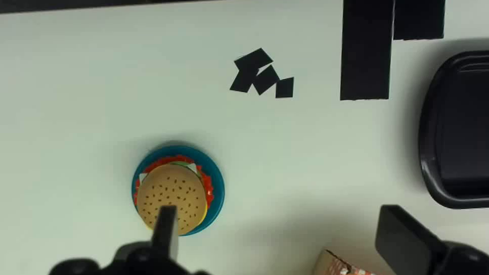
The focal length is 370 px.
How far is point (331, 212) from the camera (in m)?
0.416
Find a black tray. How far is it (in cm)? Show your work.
Location: (480, 134)
Opposite edges: (471, 51), (471, 208)
Size in pixels = 208 − 51 = 157 px
Real size ≈ 15.6 cm
Distance from the camera = focal length × real size ÷ size in pixels = 370 × 15.6 ÷ 157 = 36.8 cm
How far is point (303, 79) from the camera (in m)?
0.390
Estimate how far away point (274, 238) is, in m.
0.423
